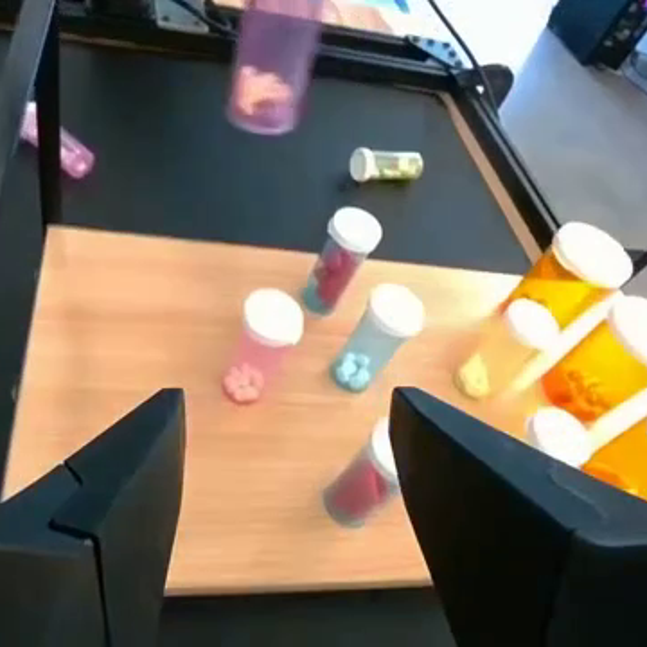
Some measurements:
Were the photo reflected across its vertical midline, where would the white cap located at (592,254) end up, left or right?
Left.
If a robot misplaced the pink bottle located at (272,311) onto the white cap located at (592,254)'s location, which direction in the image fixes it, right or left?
Left.
